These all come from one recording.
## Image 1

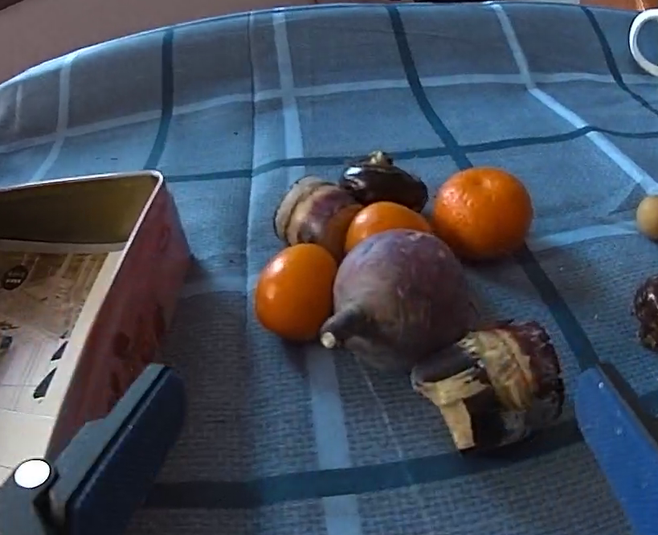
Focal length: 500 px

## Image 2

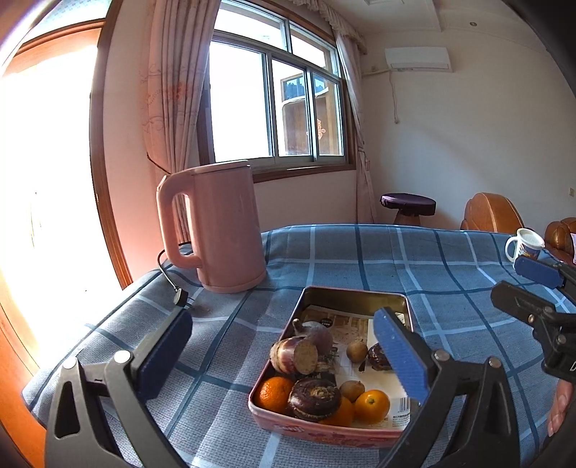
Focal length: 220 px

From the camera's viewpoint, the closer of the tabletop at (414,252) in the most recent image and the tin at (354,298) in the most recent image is the tin.
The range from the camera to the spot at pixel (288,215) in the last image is 161.0 centimeters.
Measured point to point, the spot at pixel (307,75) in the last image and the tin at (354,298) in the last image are 202.9 centimeters apart.
